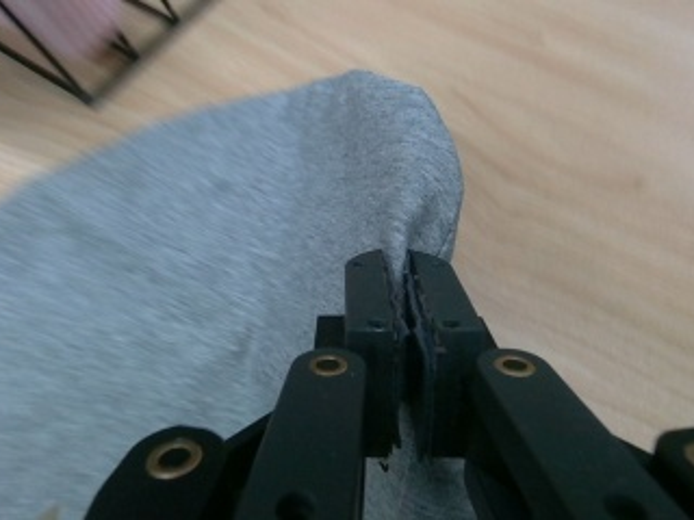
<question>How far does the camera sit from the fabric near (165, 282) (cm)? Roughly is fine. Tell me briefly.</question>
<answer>It's 19 cm away.</answer>
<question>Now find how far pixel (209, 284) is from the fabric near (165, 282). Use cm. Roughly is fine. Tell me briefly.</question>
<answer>About 2 cm, straight-line.</answer>
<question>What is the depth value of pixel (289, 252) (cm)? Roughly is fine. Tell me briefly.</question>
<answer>I'd estimate 19 cm.</answer>
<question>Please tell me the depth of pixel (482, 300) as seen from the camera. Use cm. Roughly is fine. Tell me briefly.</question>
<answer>Around 19 cm.</answer>
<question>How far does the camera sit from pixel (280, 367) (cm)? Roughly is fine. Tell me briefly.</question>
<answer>I'd say 17 cm.</answer>
